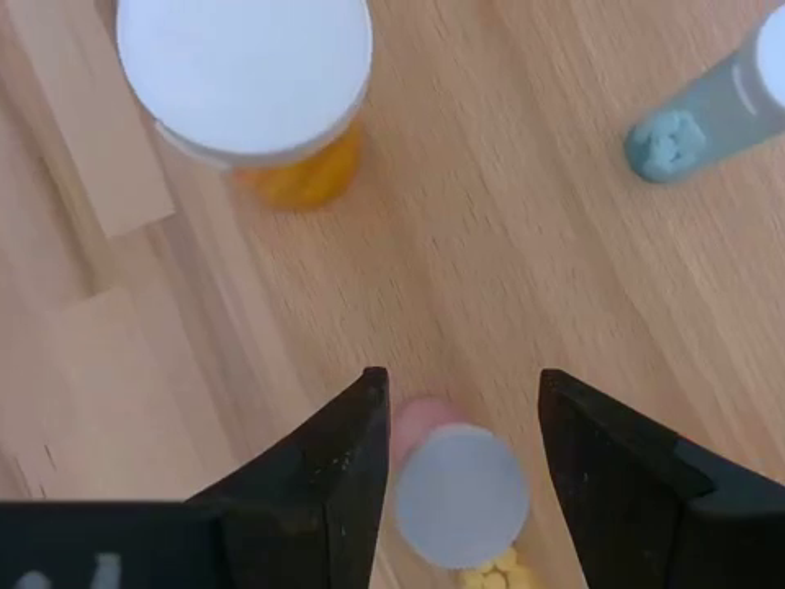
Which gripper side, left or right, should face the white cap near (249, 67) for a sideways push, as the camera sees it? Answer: left
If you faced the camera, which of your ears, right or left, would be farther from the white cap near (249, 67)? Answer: left
